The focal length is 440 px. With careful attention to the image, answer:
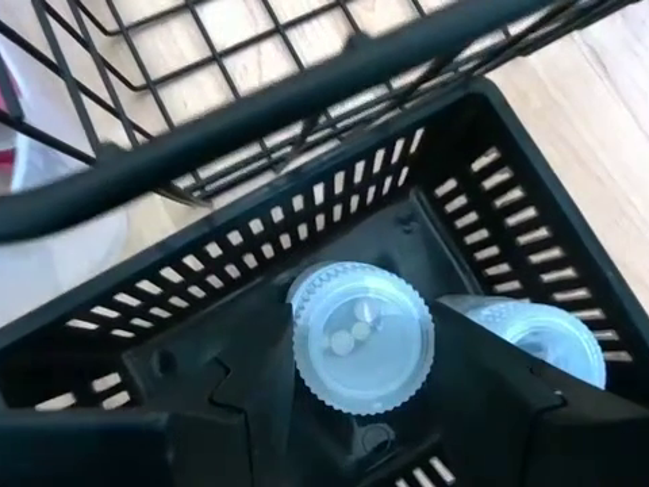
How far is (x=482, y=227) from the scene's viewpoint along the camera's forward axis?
0.510 feet

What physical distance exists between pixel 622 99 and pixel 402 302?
0.164m

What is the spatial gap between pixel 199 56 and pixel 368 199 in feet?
0.305

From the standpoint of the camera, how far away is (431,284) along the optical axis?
0.170 m

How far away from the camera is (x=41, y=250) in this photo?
0.162 meters

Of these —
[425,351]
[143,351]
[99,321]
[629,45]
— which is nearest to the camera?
[425,351]

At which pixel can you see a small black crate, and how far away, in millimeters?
(529, 203), 131 millimeters

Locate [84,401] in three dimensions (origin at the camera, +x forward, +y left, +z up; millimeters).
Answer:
(129, 73, -48)

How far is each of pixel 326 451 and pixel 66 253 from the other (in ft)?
0.401

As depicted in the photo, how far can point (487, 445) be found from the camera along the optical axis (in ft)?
0.233

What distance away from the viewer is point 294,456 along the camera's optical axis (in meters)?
0.156

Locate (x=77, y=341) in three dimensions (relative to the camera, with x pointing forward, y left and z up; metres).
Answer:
(0.126, 0.073, -0.029)

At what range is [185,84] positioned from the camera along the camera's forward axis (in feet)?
0.579

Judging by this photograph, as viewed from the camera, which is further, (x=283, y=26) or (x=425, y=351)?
(x=283, y=26)

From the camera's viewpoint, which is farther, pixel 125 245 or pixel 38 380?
pixel 125 245

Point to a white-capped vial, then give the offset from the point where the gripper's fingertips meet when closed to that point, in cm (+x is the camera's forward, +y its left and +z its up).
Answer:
[361,336], offset (-1.1, -0.1, -0.2)

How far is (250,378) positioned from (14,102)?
0.067 meters

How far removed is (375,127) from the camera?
0.125 metres

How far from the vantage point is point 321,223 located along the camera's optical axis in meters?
0.158
